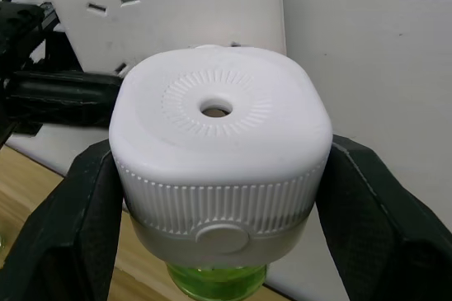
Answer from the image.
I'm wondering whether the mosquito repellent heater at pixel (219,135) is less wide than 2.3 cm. Nope
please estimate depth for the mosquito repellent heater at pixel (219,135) 7.6 cm
